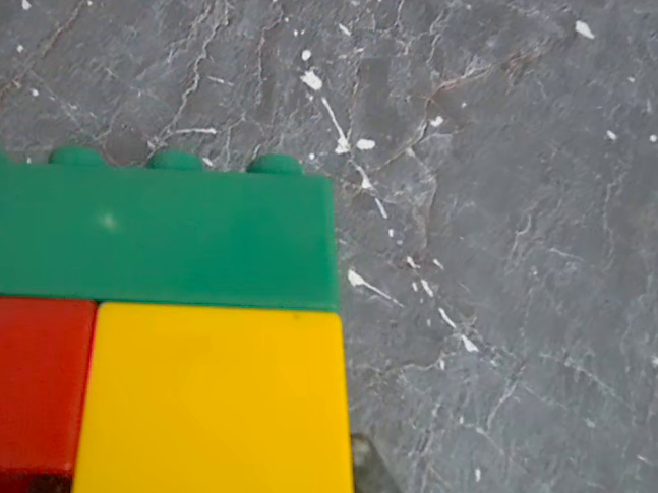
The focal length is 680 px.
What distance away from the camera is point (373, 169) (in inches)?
6.72

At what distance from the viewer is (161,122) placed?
0.518 ft

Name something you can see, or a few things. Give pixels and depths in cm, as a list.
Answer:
- green brick (112,237): 9.9 cm

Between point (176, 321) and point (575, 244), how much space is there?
0.381ft

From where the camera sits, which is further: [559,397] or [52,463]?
[559,397]

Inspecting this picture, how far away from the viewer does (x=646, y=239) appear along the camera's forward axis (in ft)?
0.611

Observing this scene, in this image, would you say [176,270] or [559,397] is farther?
[559,397]

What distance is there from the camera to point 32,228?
0.098 m

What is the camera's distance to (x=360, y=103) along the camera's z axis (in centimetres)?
17.6

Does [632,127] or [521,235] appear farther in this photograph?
[632,127]

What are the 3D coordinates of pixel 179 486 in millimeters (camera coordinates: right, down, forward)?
(-18, 26, 85)

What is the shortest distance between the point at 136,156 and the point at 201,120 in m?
0.018

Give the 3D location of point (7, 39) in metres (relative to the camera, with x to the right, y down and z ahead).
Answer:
(-0.079, -0.047, 0.153)

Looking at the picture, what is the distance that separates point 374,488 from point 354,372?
0.062 metres

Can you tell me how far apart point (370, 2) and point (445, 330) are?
0.085 metres

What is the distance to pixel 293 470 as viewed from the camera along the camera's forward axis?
0.289ft

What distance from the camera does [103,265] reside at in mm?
96

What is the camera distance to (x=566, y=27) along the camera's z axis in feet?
0.673
